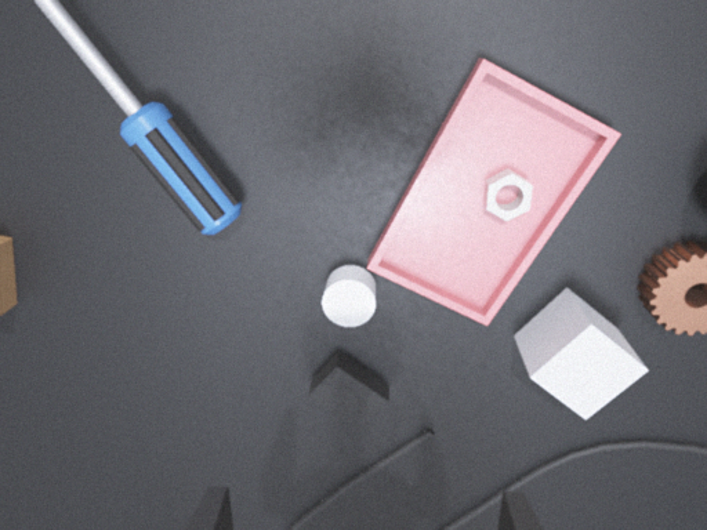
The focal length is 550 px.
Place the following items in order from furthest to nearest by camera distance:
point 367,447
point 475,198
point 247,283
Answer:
point 367,447, point 247,283, point 475,198

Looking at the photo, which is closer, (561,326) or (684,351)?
(561,326)

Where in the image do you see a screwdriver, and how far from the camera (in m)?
(156, 138), 0.237 m

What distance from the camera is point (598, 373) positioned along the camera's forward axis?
0.255m

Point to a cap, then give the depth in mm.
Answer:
(350, 296), 269 mm

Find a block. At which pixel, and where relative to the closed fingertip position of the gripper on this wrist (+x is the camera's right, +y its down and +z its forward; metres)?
(577, 355), offset (0.101, -0.013, 0.130)

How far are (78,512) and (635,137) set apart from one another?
40.4 centimetres

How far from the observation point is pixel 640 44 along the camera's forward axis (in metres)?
0.232

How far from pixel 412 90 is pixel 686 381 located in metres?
0.216

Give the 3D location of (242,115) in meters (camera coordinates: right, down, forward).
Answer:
(-0.052, -0.070, 0.255)

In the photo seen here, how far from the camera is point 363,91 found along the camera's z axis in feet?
0.810

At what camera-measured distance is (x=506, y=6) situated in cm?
22.9

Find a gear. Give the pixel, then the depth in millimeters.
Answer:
(671, 287), 258 millimeters

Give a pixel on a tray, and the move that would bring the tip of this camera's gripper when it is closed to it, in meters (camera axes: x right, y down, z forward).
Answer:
(449, 192), offset (0.043, -0.089, 0.138)

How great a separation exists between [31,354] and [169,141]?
16.9 centimetres

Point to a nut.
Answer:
[517, 203]

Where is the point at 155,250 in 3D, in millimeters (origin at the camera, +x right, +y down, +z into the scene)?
(-103, -8, 286)

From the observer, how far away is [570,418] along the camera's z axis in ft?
1.025

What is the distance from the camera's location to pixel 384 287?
0.939ft

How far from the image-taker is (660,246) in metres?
0.268

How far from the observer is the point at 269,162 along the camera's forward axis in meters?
0.263

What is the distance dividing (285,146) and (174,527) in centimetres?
27.2

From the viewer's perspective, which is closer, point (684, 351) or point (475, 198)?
point (475, 198)
